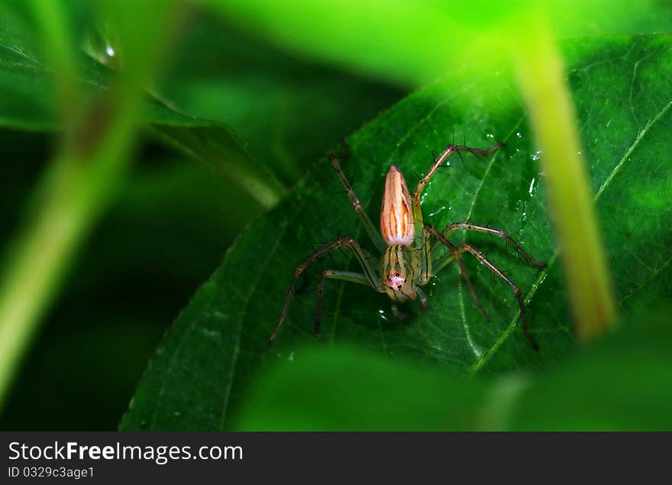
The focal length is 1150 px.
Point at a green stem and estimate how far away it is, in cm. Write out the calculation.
Position in the image: (565, 179)
Endpoints: (531, 17), (597, 335)
Size in pixels = sqrt((597 - 531)^2 + (335 - 17)^2) = 325 px
True size ≈ 2.0 cm
Distance from the camera = focal length * true size / size in pixels = 1150 * 2.0 / 325 = 7.1 cm
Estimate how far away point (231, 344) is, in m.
0.103
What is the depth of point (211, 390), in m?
0.102
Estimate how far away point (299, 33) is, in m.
0.066
